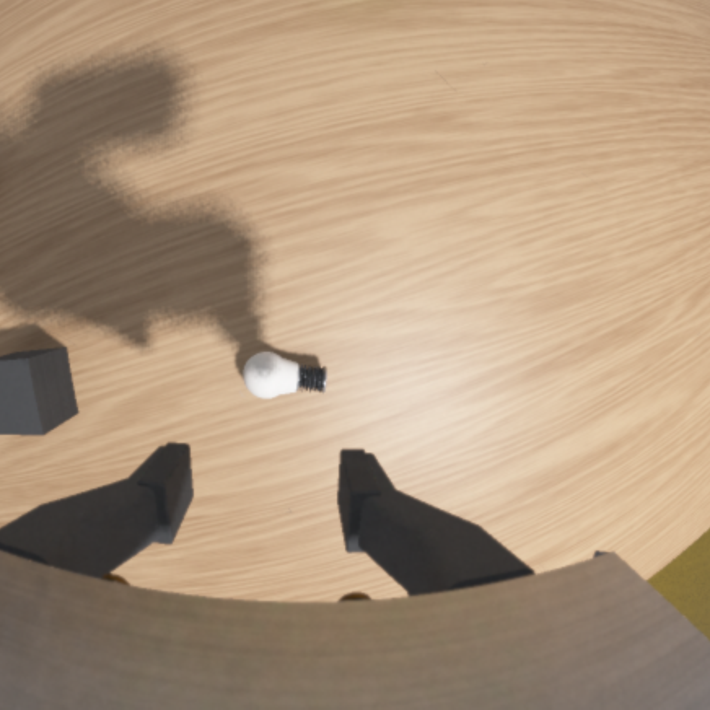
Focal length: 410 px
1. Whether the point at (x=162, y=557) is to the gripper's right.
no
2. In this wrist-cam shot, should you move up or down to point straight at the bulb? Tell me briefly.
Up.
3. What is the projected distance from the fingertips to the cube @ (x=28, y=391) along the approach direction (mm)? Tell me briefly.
Approximately 55 mm.
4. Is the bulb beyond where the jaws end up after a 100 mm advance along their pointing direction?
no
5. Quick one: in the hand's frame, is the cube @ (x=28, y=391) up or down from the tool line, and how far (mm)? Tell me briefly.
Jog 5 mm up.
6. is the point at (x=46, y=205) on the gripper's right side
no
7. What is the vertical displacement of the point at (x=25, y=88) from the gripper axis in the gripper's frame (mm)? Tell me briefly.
Shift 182 mm up to line up.
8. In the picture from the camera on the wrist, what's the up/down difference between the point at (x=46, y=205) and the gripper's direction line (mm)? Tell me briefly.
Move 101 mm up.
